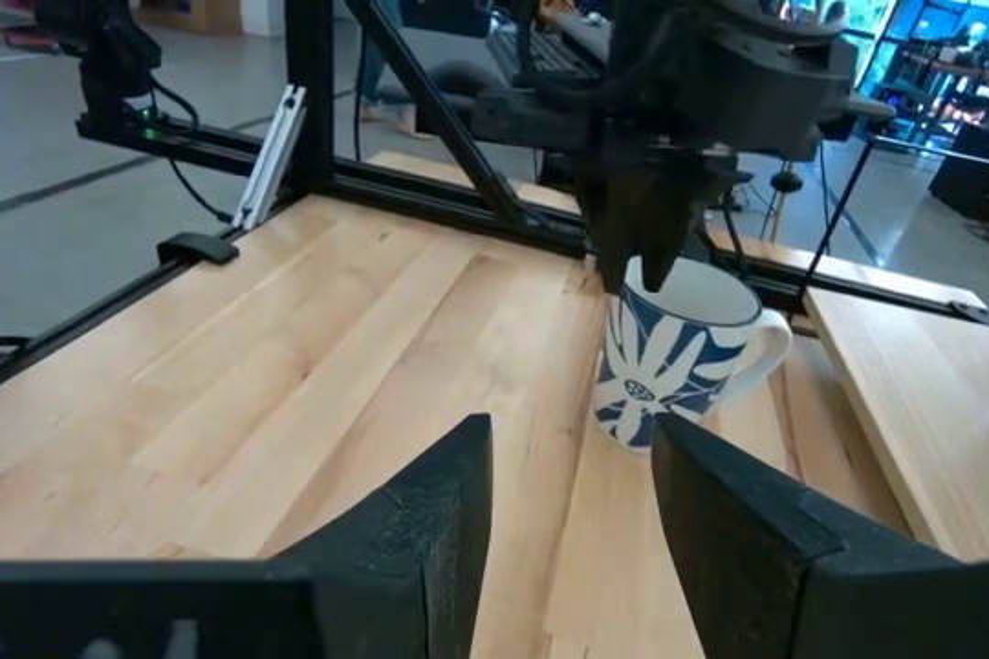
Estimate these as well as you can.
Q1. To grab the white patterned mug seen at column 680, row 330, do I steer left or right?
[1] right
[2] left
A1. [1] right

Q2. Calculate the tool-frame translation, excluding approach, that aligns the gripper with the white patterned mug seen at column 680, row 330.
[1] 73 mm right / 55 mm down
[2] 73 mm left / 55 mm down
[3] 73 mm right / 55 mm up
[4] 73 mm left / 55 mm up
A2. [1] 73 mm right / 55 mm down

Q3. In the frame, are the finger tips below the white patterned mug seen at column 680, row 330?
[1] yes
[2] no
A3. [1] yes

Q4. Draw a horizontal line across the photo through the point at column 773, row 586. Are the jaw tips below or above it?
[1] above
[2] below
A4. [1] above

